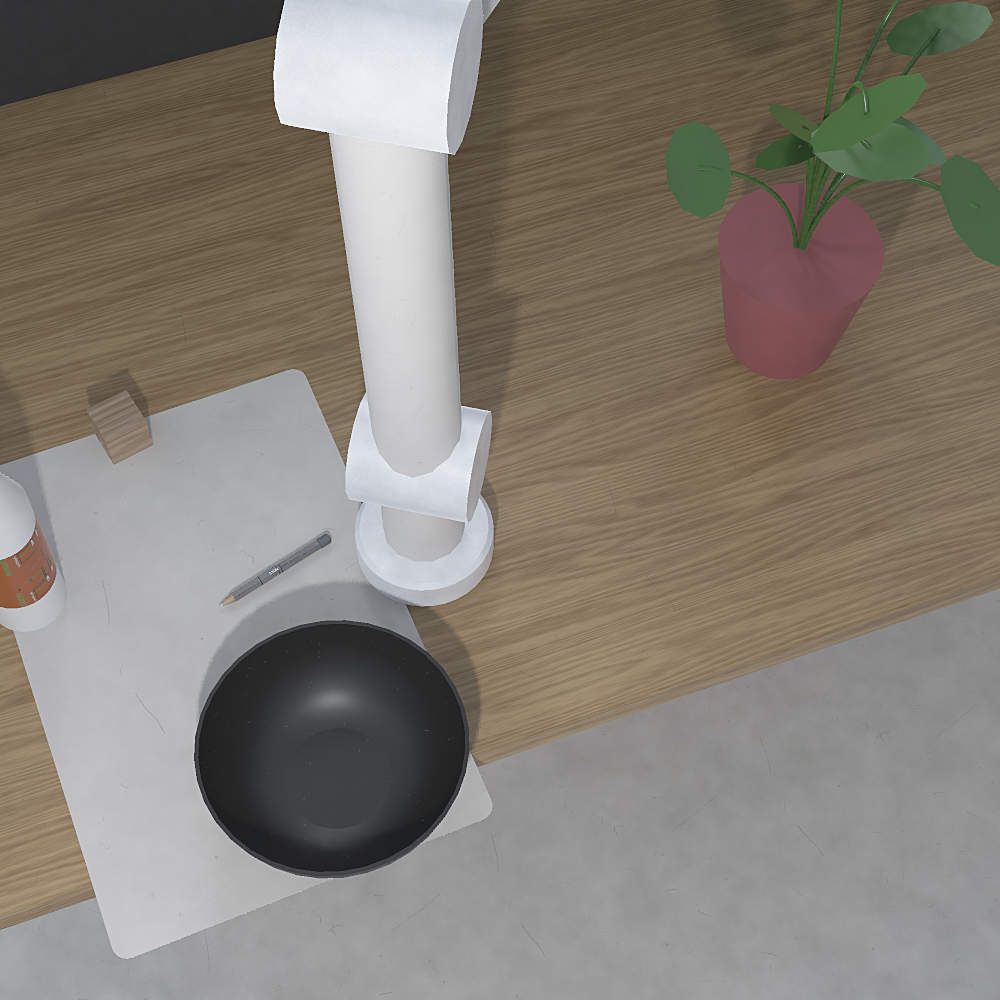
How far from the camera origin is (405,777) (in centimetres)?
133.2

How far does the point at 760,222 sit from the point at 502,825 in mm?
957

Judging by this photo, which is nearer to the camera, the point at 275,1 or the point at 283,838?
the point at 283,838

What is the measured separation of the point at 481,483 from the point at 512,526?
0.372 ft

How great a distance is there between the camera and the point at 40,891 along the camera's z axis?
1293 millimetres

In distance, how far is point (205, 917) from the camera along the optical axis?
1283 millimetres

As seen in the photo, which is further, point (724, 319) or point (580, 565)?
point (724, 319)

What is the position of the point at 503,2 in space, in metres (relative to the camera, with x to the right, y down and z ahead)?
(0.003, -0.487, 1.751)

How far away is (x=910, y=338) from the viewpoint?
154.9cm

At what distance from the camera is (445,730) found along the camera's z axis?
4.325 feet

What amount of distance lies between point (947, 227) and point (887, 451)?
0.252m

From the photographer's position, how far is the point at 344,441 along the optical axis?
1.491m

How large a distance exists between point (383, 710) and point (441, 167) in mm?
502

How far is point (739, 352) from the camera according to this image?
4.986 ft

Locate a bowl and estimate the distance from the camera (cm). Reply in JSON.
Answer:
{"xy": [331, 748], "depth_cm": 134.6}

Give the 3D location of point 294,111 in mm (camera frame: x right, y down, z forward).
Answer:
(-106, -200, 919)

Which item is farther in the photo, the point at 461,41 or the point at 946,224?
the point at 946,224

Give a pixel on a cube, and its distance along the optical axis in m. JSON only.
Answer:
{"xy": [120, 427], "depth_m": 1.452}

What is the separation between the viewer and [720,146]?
1.381m
